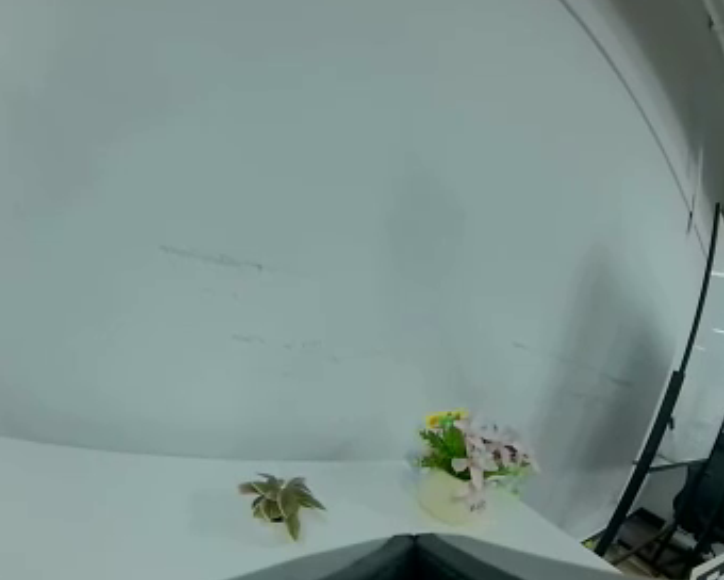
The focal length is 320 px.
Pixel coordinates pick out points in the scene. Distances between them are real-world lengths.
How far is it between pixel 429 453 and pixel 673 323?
6.334 ft

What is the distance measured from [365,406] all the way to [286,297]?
0.863ft

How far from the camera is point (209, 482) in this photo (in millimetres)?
382

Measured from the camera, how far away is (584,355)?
3.098ft

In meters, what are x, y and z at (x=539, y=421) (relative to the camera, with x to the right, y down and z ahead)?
(0.568, 0.398, 0.865)

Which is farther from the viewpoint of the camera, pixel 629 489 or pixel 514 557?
pixel 629 489

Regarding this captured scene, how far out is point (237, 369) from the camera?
0.518 meters

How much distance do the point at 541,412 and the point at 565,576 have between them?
1.023 m

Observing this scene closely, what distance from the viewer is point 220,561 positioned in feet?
0.818

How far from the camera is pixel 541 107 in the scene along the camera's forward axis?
2.539 ft

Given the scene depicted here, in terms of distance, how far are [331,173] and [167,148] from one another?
0.858 feet

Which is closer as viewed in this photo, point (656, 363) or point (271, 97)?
point (271, 97)

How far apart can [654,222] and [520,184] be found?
37.60 inches

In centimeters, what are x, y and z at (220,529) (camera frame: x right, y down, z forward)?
(-17.8, 26.7, 29.8)

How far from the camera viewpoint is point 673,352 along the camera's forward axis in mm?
1442

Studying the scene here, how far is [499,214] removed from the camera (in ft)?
2.388

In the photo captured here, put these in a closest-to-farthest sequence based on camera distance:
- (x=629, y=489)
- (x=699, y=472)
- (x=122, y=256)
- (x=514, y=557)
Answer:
(x=514, y=557), (x=122, y=256), (x=629, y=489), (x=699, y=472)

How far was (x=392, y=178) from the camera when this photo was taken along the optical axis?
0.617m

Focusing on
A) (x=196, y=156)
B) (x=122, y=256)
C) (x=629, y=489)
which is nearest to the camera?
(x=122, y=256)

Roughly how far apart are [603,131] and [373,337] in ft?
3.437

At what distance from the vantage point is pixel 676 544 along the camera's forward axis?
4.158ft

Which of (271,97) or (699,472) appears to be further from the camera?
(699,472)

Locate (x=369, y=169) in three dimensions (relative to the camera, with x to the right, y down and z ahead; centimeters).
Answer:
(1.1, -22.0, 59.9)
